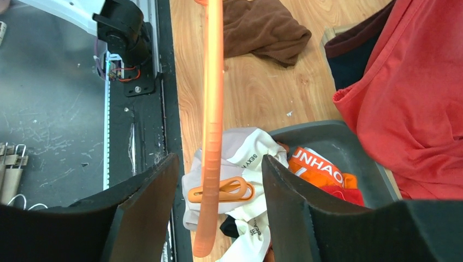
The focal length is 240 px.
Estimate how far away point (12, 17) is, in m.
0.645
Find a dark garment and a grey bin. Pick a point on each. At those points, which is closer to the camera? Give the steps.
Dark garment: pixel (349, 47), depth ~ 29.3 cm
Grey bin: pixel (325, 136), depth ~ 43.0 cm
Comparison: 29.3 < 43.0
Closer: dark garment
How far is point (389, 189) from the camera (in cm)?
35.8
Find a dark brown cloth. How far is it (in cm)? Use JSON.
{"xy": [264, 33], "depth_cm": 48.9}
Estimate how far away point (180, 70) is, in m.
0.538
